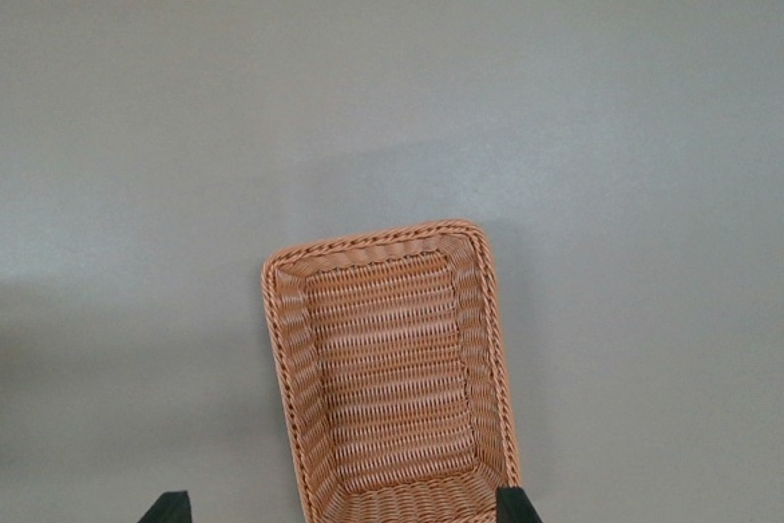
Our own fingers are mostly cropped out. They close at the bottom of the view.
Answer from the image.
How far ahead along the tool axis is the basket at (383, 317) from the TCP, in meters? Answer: 0.443
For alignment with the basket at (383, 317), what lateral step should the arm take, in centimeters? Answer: 2.0 to the right
